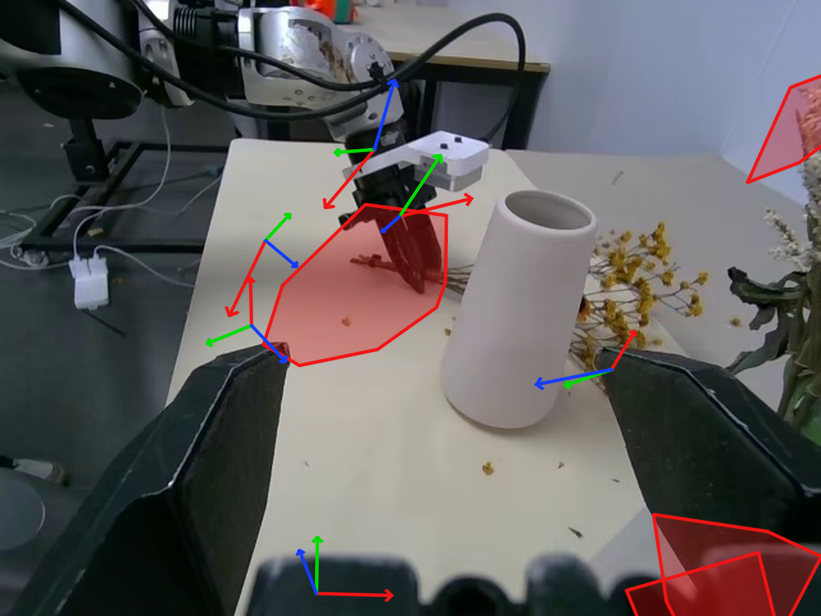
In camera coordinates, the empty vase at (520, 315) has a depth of 11.2 inches.
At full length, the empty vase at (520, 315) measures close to 5.8 inches.
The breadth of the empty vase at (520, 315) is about 2.7 inches.
